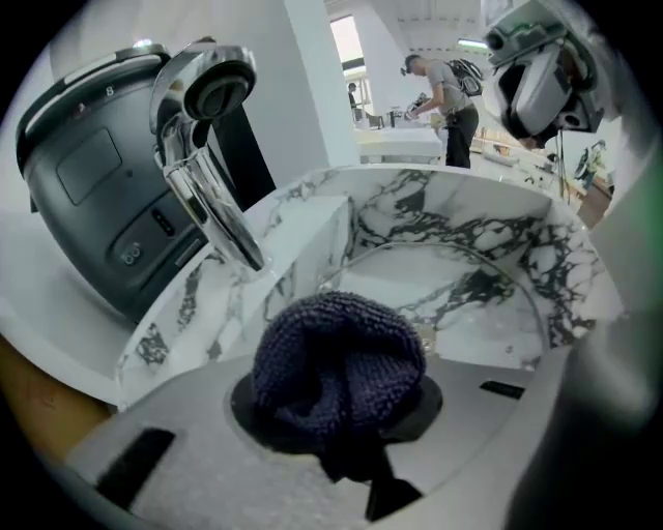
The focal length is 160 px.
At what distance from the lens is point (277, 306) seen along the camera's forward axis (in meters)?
0.160

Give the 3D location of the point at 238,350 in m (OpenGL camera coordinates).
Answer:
(-0.087, -0.083, -0.124)

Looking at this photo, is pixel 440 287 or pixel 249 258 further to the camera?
pixel 440 287

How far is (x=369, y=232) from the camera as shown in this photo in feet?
1.026

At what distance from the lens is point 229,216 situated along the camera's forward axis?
5.03 inches

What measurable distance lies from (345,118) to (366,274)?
0.459m

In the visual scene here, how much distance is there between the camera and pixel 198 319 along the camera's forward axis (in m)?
0.141

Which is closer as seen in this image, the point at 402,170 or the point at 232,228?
the point at 232,228

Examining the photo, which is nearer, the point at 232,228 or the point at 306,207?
the point at 232,228

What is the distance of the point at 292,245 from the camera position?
0.627 feet

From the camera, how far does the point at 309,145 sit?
34.2 centimetres

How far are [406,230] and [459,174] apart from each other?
128 mm

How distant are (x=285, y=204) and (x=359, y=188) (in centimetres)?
12.8

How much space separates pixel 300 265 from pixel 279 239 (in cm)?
5.6

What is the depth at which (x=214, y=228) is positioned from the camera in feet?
0.383

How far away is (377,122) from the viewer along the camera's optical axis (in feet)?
6.126

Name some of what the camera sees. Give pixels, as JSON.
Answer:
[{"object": "glass pot lid", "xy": [460, 295]}, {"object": "person", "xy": [447, 94]}, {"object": "dark appliance", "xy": [94, 185]}, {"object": "dark knitted cloth", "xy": [341, 352]}]

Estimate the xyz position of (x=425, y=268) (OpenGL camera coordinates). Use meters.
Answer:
(0.174, -0.010, -0.263)
